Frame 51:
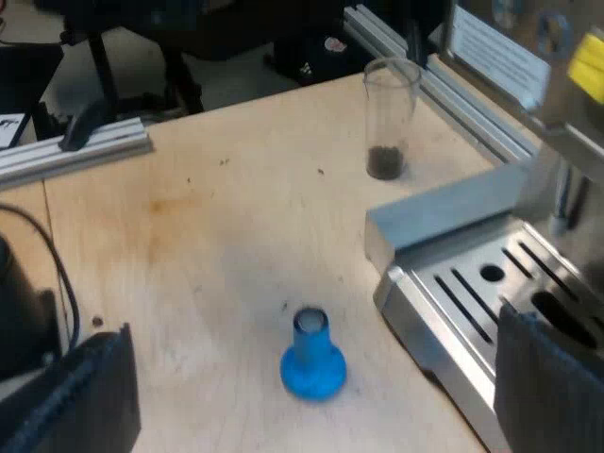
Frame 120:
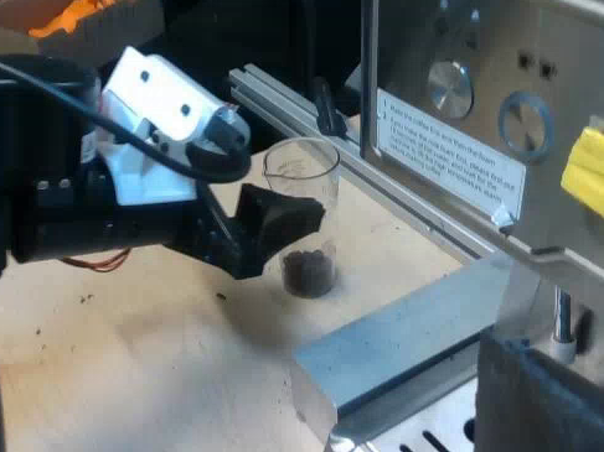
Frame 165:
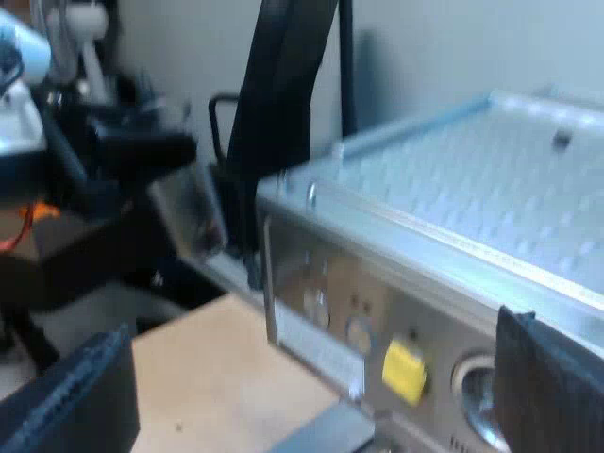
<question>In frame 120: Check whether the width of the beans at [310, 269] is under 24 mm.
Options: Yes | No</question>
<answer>No</answer>
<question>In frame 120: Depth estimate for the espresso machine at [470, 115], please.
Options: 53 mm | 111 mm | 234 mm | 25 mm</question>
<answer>234 mm</answer>
